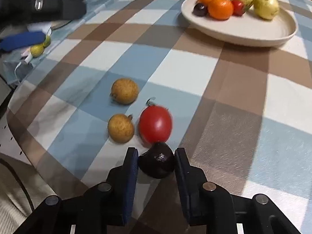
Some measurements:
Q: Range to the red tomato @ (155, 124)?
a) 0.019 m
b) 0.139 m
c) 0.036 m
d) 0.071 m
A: b)
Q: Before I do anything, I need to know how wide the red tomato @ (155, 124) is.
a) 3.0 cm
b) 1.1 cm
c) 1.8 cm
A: a)
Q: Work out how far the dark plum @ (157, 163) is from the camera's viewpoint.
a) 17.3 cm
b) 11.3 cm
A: b)
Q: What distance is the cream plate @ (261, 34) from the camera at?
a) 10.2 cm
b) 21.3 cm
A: b)
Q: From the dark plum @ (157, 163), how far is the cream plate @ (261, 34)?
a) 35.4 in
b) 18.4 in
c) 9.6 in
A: c)
